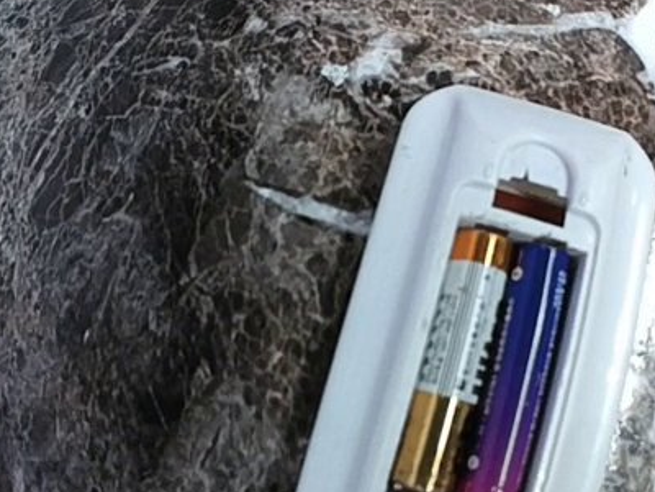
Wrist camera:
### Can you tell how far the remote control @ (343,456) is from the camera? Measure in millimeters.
approximately 82 mm

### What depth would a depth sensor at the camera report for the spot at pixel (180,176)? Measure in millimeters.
approximately 117 mm

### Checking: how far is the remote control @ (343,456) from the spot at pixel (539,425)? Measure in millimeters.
approximately 31 mm

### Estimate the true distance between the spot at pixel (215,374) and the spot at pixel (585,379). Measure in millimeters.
approximately 67 mm

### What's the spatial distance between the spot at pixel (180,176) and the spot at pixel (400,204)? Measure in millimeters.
approximately 52 mm

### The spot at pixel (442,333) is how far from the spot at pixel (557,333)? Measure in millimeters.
approximately 18 mm

